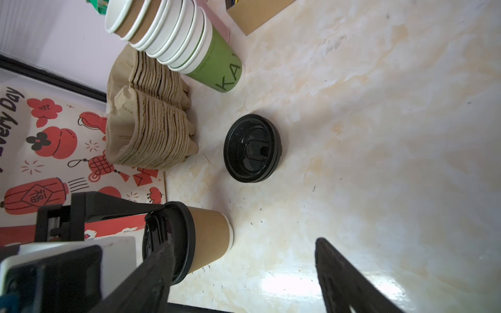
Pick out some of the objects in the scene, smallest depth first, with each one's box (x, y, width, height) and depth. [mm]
brown paper cup: [188, 207, 45, 66]; 242 mm
green paper cup: [170, 19, 75, 74]; 257 mm

